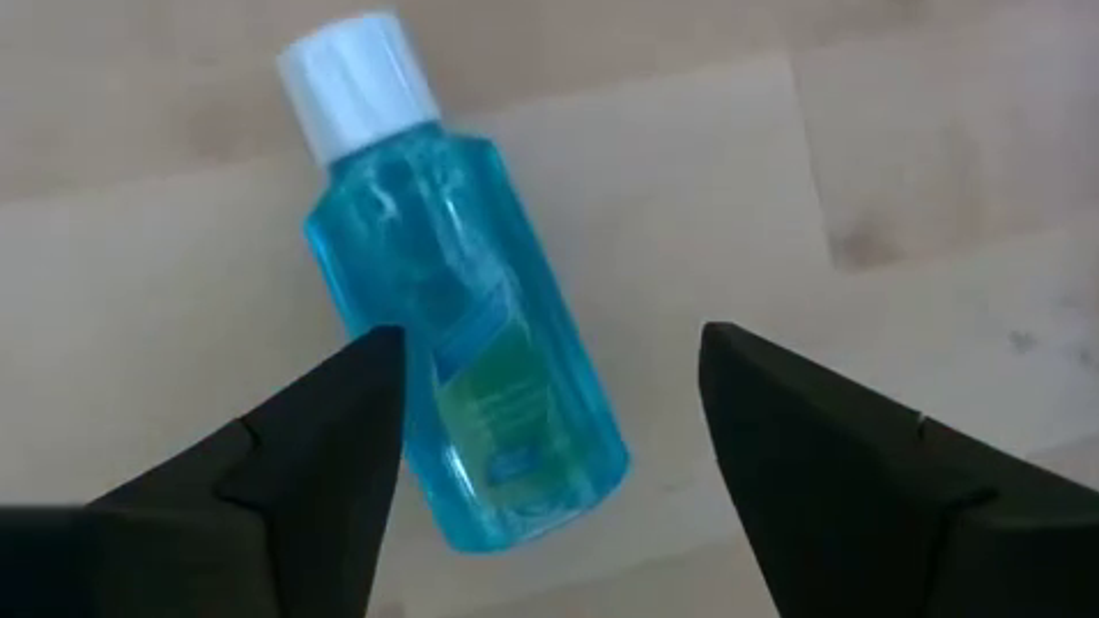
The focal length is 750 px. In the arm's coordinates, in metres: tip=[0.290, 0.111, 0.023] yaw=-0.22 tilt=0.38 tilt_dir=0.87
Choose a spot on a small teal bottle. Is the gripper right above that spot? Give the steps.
Small teal bottle: at (456, 325)
Where the gripper would land: (521, 329)
Offset right in the picture ≈ -0.011 m
Offset up in the picture ≈ 0.002 m
Picture right, in the arm's axes = (cos(yaw), sin(yaw)) = (cos(-0.22), sin(-0.22)) = (0.976, -0.218)
Picture up, in the arm's axes = (-sin(yaw), cos(yaw)) = (0.218, 0.976)
Move = offset right · picture right + offset up · picture up = -0.011 · (0.976, -0.218) + 0.002 · (0.218, 0.976) = (-0.010, 0.004) m
New position = tip + move = (0.290, 0.111) + (-0.010, 0.004) = (0.280, 0.115) m
Distance to move = √((-0.010)² + 0.004²) = 0.011 m
Lined up (within 0.02 m)? 0.011 < 0.02, so yes
